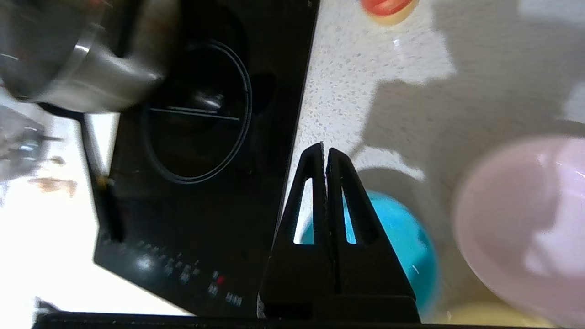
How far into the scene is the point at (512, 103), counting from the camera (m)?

0.260 metres.

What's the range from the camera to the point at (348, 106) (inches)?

12.4 inches.

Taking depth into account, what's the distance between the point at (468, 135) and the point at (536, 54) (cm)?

8.7 centimetres.

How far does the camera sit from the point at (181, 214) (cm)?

38.3 centimetres.

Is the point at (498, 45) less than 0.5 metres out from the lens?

Yep.

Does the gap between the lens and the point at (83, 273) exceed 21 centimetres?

Yep.

